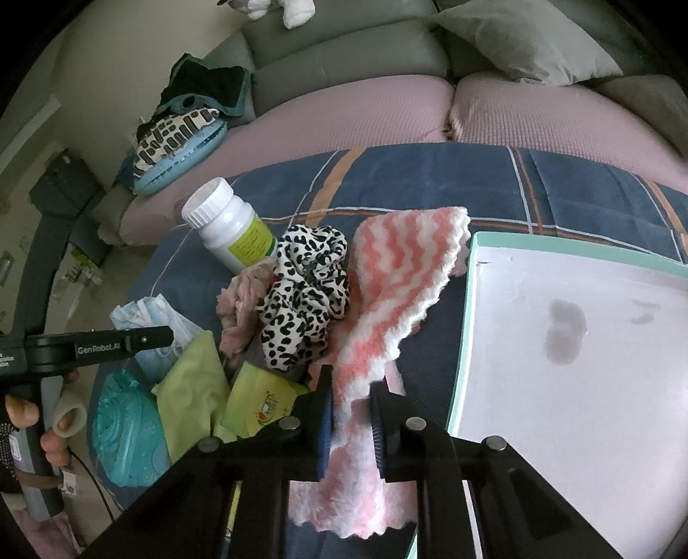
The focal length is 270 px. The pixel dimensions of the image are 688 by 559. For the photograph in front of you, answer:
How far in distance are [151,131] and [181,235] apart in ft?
2.711

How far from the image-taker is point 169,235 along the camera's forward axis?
0.393 metres

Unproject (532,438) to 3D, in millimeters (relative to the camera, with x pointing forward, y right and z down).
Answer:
(107, 102, 76)

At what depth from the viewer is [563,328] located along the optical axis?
5.02 inches

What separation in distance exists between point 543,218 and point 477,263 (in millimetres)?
84

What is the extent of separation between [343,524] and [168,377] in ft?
0.519

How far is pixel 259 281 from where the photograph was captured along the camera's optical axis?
19.7 cm

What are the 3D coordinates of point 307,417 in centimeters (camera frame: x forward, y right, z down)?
(7.7, -1.3, 3.6)

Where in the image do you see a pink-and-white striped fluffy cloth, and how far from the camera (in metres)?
(387,301), 0.125 metres

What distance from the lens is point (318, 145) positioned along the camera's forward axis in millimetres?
395

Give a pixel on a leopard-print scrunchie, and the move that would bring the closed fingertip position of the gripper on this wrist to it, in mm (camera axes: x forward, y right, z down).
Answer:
(305, 293), offset (29, -27, -43)

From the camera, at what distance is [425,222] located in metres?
0.137

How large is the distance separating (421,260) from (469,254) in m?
0.039

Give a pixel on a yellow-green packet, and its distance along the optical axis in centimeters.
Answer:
(267, 404), 14.2 centimeters

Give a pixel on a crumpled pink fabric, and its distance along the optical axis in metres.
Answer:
[241, 310], 0.176 metres

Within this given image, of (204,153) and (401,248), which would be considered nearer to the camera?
(401,248)

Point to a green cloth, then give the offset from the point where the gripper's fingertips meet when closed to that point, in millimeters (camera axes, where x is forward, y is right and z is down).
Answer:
(193,387), offset (30, -112, 23)

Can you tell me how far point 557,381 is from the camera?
0.115 meters

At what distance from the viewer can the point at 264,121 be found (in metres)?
0.639

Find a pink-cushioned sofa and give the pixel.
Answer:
[344, 115]

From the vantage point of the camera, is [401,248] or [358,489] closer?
[358,489]

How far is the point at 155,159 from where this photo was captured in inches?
26.03

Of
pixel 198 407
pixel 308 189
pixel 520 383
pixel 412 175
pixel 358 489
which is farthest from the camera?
pixel 308 189
